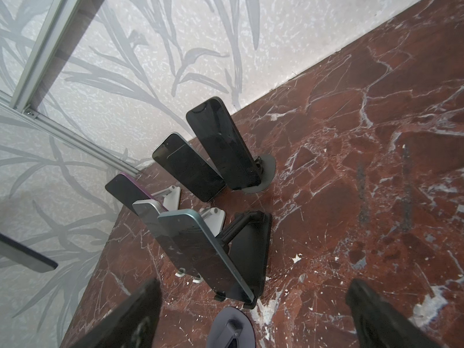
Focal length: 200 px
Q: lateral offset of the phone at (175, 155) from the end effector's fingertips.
146 millimeters left.
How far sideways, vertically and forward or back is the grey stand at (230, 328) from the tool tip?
25 millimeters left; 197 millimeters down; 85 millimeters forward.
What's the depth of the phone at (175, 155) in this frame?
385 millimeters.
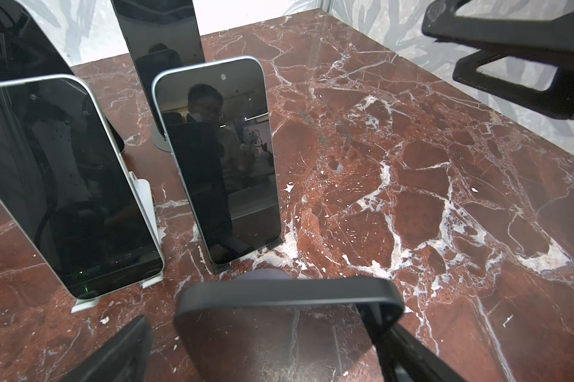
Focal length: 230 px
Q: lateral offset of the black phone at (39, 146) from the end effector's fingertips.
131 millimeters left.
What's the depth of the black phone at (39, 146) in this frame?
134 millimeters.
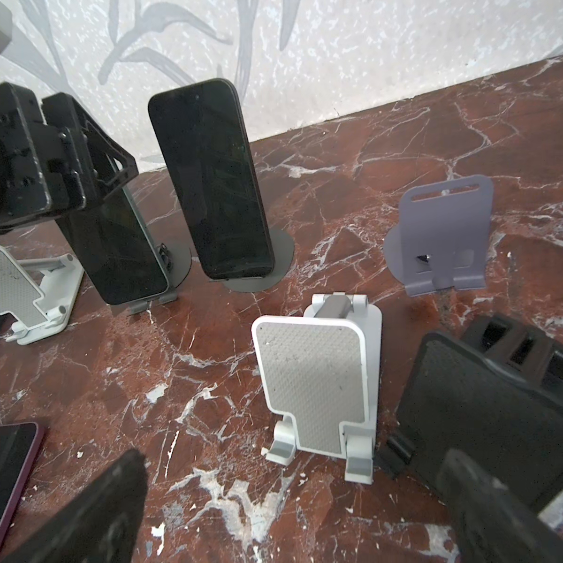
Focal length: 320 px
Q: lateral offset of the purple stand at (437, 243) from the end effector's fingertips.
111 millimeters right.
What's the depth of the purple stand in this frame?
232 millimeters.
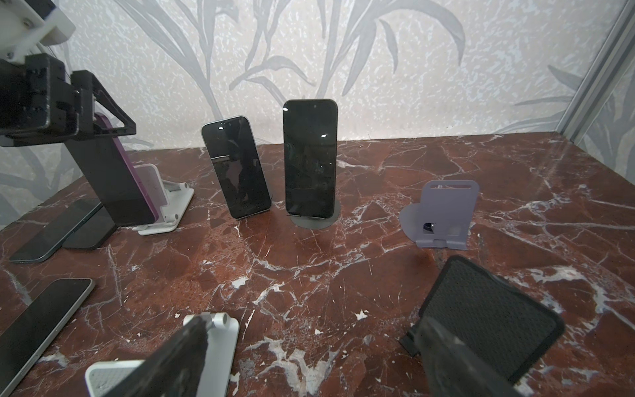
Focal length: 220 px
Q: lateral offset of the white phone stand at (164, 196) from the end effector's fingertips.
232 millimeters left.
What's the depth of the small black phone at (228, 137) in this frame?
335 millimeters.
